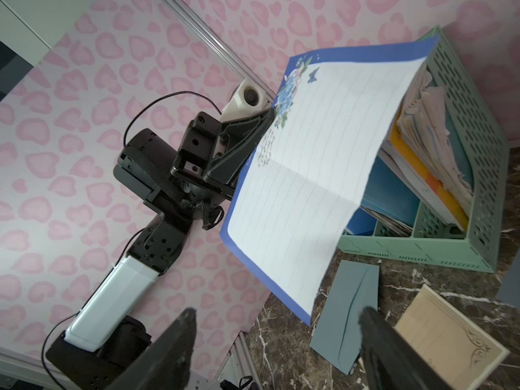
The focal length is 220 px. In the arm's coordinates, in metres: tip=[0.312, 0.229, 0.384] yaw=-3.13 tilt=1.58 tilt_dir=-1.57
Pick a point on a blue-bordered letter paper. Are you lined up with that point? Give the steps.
Blue-bordered letter paper: at (321, 169)
Where the gripper would land, going straight down: below the image
Gap right in the image ≈ 0.048 m
Gap up in the image ≈ 0.072 m
Image right, in the arm's axes = (cos(yaw), sin(yaw)) = (cos(-3.13), sin(-3.13)) = (-1.000, -0.012)
Image up, in the arm's axes = (-sin(yaw), cos(yaw)) = (0.012, -1.000)
Move = gap right × image right + gap up × image up = 0.048 × (-1.000, -0.012) + 0.072 × (0.012, -1.000) = (-0.047, -0.073) m
Goal = tip + move = (0.312, 0.229) + (-0.047, -0.073) = (0.265, 0.156) m
Distance to move = √((-0.047)² + (-0.073)²) = 0.087 m
Lined up (within 0.02 m)? 0.087 ≥ 0.02, so no
